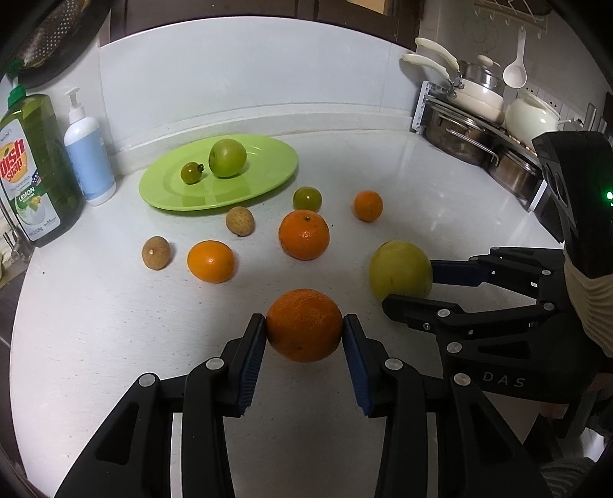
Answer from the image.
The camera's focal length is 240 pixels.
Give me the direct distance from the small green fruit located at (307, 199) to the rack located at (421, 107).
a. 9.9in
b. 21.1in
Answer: b
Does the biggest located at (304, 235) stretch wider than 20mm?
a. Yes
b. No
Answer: a
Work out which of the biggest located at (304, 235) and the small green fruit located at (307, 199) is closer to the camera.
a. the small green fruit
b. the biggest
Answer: b
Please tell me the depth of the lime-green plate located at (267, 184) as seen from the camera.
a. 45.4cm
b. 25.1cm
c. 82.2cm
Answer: b
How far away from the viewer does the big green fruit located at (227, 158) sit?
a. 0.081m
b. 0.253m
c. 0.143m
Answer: b
